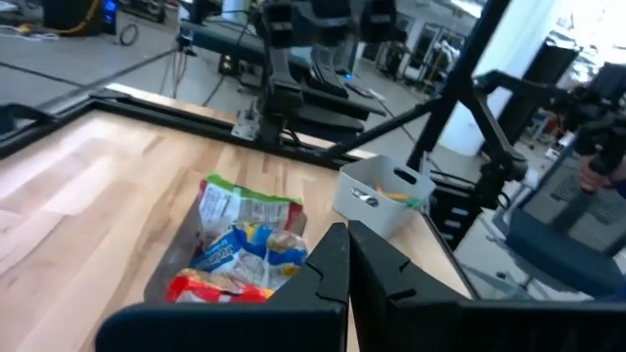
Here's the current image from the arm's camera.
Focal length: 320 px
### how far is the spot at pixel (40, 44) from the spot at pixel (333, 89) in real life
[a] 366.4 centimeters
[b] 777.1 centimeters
[a]

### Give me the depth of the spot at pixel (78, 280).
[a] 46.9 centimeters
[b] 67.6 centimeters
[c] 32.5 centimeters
[c]

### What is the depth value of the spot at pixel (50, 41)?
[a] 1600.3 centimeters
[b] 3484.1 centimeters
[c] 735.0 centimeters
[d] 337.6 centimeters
[d]

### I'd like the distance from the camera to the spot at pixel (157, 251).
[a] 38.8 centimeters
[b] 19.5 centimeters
[a]

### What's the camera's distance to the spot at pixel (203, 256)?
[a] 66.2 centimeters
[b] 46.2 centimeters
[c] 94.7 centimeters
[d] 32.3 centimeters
[d]

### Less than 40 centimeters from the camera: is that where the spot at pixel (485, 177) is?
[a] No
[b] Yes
[a]

